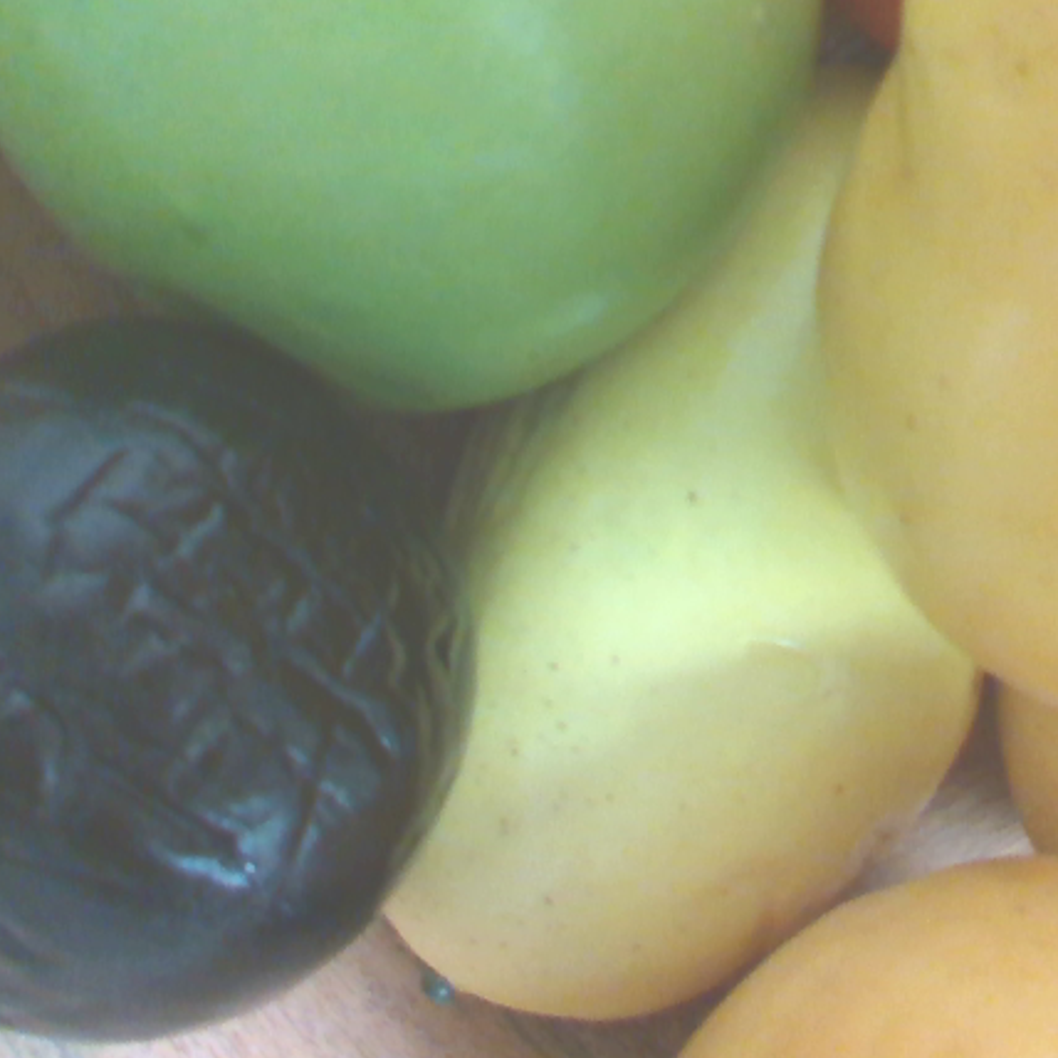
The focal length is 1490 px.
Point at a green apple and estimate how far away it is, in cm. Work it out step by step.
Location: (381, 102)
Endpoints: (1, 144), (774, 144)
Span in the image = 774 - 1 = 773 px
Actual span ≈ 7.5 cm
Depth = focal length × actual span / span in the image = 1490 × 7.5 / 773 = 14.5 cm
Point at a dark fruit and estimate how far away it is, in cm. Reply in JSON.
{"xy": [137, 695], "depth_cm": 12.9}
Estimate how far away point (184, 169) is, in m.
0.137
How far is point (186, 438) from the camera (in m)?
0.136
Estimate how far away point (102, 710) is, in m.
0.128
